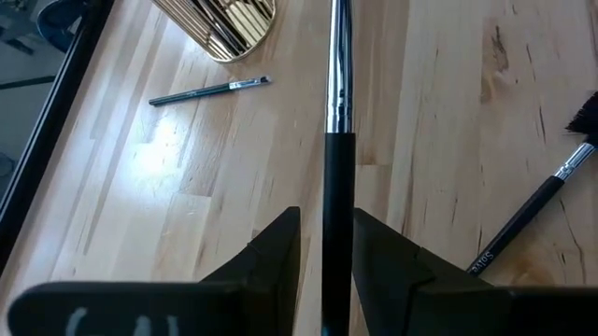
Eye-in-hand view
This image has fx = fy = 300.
Would moving the gripper left take it away from the thin makeup brush at column 584, row 124? Answer in JSON.
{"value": true}
Toward which side of the frame must the thin makeup brush at column 584, row 124 be moved to get to the handle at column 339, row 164? Say left or right. Answer in JSON.
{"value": "left"}
Okay, so there's the handle. Is the thin makeup brush at column 584, row 124 farther from the camera than that, or closer? Answer in JSON.
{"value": "farther"}
Locate the thin makeup brush at column 584, row 124 first; is the slim makeup brush at column 339, row 144 on its left or right side in the image? Answer in JSON.
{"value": "left"}
Is the slim makeup brush at column 339, row 144 closer to the camera than the thin makeup brush at column 584, row 124? Answer closer if so, farther if not. Answer in JSON.
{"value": "closer"}
Which vertical direction in the image leads the gripper toward the thin makeup brush at column 584, row 124? Answer in JSON.
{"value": "up"}
